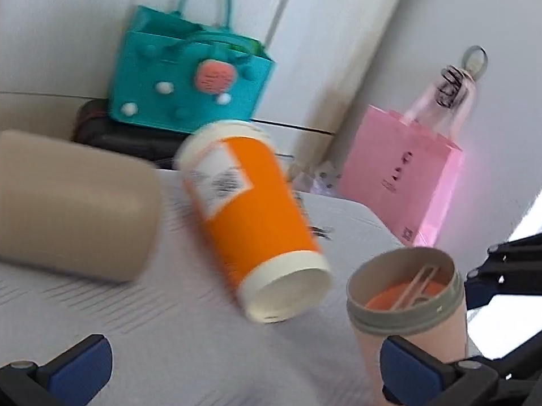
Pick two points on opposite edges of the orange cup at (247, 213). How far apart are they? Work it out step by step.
Physical span ≈ 15.1 cm
Edge pixels: (204, 126), (297, 314)
Span in pixels = √((297 − 204)² + (314 − 126)²) = 210 px
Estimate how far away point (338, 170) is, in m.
1.21
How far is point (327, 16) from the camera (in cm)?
95.2
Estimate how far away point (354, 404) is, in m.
0.24
